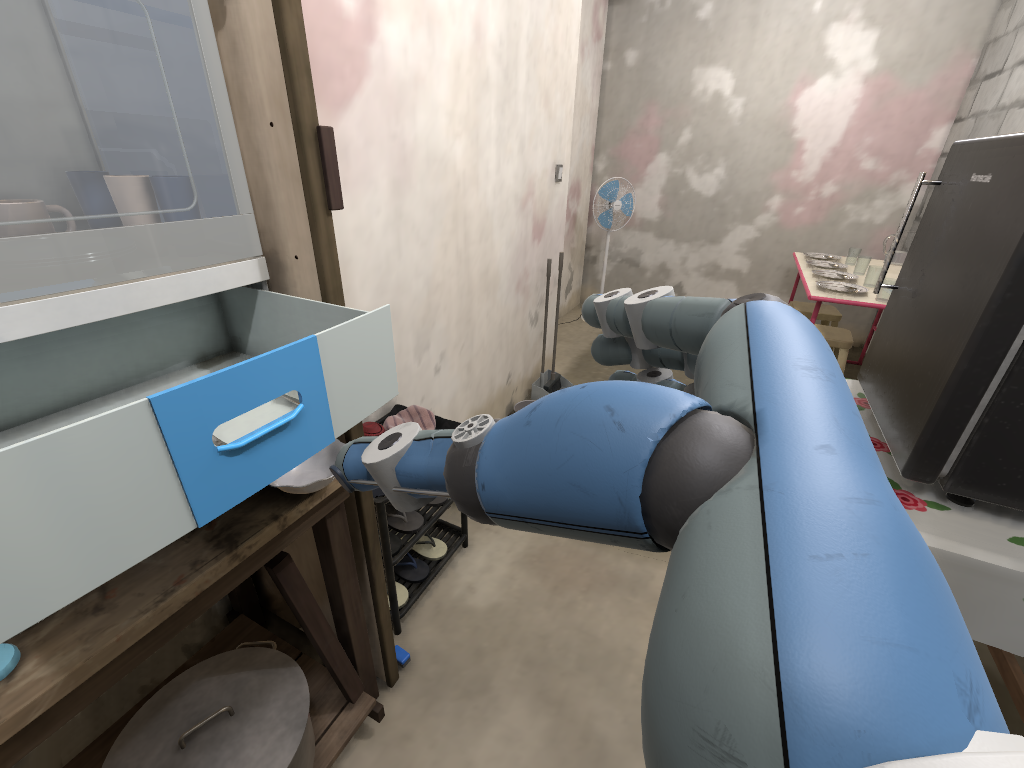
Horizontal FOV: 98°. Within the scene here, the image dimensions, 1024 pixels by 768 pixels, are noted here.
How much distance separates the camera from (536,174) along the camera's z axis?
7.229 ft

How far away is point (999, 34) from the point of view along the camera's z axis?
2.597 m

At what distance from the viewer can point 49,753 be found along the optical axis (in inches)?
39.05

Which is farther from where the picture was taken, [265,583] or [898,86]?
[898,86]

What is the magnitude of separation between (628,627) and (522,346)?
151.6cm

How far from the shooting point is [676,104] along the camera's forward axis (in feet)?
11.753

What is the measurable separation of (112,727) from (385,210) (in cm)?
144.7

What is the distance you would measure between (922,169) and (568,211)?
2.451m

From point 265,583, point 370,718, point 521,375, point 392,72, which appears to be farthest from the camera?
point 521,375

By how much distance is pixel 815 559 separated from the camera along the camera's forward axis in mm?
79

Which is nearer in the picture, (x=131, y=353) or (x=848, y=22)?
(x=131, y=353)

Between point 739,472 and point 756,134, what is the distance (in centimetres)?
425.4

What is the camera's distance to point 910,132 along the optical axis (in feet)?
10.020

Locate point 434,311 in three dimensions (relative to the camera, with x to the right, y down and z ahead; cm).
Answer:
(-29.2, -27.3, 168.8)

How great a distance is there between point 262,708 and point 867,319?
4.424 meters

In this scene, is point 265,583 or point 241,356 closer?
point 241,356

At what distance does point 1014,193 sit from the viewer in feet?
2.273

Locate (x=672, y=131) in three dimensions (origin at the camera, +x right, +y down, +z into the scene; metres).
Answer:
(1.311, -2.063, 3.665)

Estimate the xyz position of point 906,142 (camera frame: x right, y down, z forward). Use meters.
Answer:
(2.710, -1.659, 3.082)

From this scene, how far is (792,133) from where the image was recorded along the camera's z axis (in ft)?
10.936

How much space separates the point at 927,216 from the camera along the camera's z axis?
100.9 centimetres

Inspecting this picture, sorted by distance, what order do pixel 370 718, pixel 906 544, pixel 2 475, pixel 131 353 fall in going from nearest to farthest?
pixel 906 544 → pixel 2 475 → pixel 131 353 → pixel 370 718

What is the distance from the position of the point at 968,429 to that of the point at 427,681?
135.0cm
